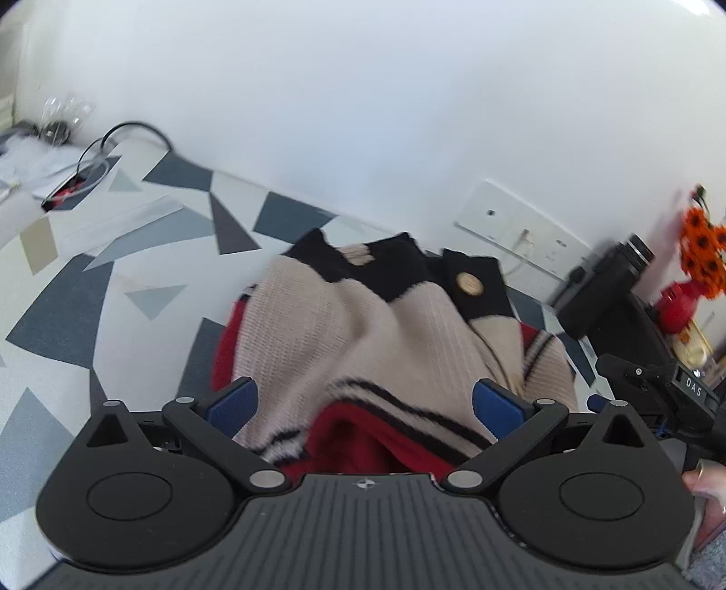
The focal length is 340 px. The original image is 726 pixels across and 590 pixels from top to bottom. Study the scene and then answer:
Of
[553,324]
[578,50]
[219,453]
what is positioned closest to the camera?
[219,453]

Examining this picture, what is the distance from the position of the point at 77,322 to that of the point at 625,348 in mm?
930

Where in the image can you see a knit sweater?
(345, 326)

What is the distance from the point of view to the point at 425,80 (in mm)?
406

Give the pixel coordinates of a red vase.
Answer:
(676,304)

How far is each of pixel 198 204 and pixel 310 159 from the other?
0.595ft

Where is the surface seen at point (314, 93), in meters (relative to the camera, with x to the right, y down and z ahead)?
(-0.073, -0.294, 0.414)

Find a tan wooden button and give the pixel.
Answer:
(469, 285)

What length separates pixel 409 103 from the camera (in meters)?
0.430

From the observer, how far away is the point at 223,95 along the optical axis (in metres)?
0.401

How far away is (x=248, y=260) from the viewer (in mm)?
376

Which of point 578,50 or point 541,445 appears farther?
point 578,50

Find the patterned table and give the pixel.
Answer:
(68,312)

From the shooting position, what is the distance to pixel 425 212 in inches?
21.58

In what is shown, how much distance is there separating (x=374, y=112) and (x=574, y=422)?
473 millimetres

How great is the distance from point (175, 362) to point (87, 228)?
0.739 ft

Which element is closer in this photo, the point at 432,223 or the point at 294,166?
the point at 294,166

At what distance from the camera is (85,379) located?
19.9 cm

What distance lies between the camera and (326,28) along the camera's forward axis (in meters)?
0.351

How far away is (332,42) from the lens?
0.366 metres

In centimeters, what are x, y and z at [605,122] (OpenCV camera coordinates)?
(42.4, -31.4, 42.7)
